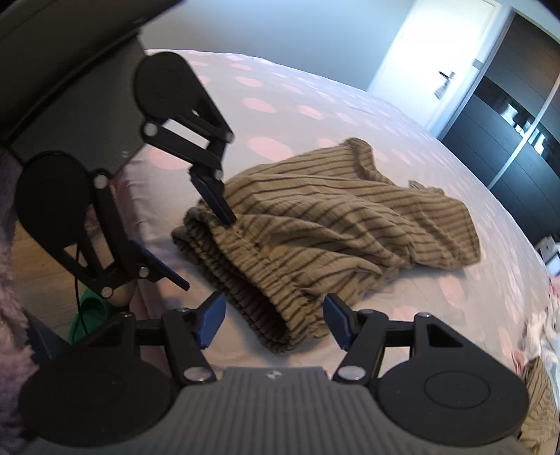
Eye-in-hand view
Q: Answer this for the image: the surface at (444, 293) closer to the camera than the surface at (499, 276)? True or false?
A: True
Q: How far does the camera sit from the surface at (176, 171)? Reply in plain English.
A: The depth is 0.279 m.
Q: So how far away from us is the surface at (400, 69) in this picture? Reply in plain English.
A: It's 2.039 m away.
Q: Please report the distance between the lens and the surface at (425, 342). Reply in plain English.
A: That's 0.064 m.
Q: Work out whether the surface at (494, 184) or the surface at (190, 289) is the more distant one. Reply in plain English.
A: The surface at (494, 184) is further.
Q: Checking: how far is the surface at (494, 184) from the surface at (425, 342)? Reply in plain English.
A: It comes to 2.533 m.
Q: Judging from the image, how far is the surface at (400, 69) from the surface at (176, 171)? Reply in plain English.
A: Approximately 2.731 m.
